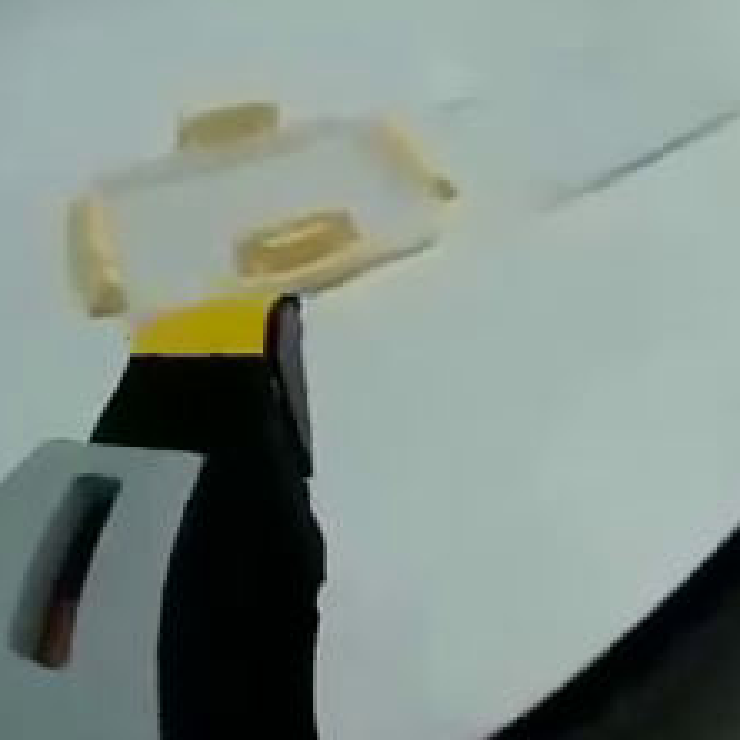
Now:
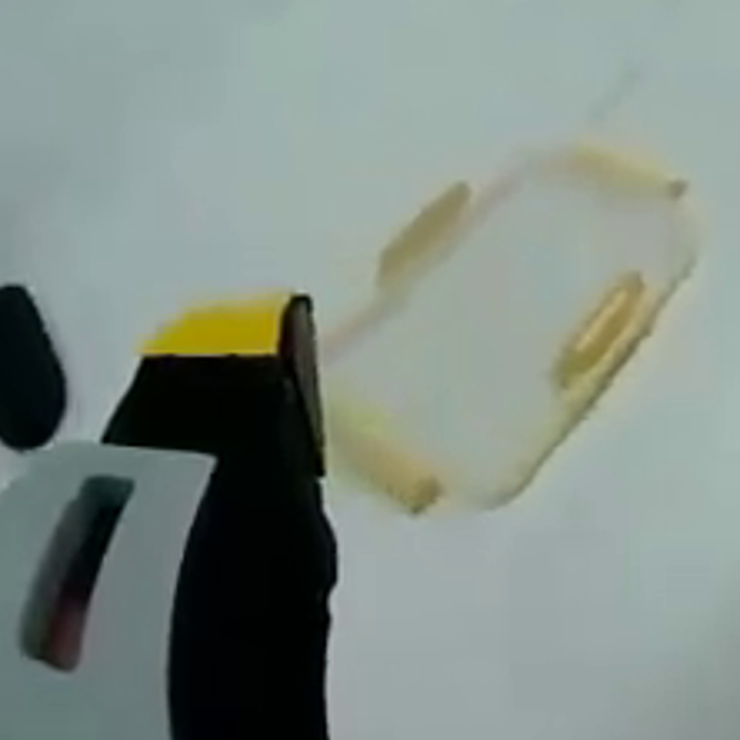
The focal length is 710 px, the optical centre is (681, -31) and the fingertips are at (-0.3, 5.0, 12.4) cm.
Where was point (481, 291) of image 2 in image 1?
[246, 193]
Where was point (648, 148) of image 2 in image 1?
[439, 150]
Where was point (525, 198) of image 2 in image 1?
[326, 148]
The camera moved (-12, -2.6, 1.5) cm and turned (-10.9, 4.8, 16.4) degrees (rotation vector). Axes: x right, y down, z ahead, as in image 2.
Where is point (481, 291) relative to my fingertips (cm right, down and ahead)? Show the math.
Match in image 1: (246, 193)
Lens distortion: too large to triangulate
Estimated depth ≈ 28.7 cm
Right of the camera ≈ -9.0 cm
Down from the camera ≈ 14.5 cm
Offset = (right, down, depth) - fingertips = (-9.0, 14.5, 28.7) - (-0.3, 5.0, 12.4) = (-8.7, 9.5, 16.3) cm
Would closing now pinch that exact spot? no
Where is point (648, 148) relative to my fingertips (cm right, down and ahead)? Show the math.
Match in image 1: (439, 150)
Lens distortion: significant, but it mostly cancels in the depth
Corrected for the turn = (439, 150) rotated by (10.9, -4.8, -16.4) degrees = (424, 84)
Disparity in x = 424 - 648 = -224 px
Pixels from centre = 424 - 681 = -257 px
Depth = (focal length * move right - pixels from centre * move ahead) / disparity = (710 * (-12) - (-257) * 1.5) / (-224) = (-8520 - (-385.5)) / (-224) = -8134.5 / (-224) = 36.3 cm
Right of the camera ≈ -1.7 cm
Down from the camera ≈ 9.4 cm
Offset = (right, down, depth) - fingertips = (-1.7, 9.4, 36.3) - (-0.3, 5.0, 12.4) = (-1.4, 4.4, 23.9) cm
Would closing now pinch that exact spot? no
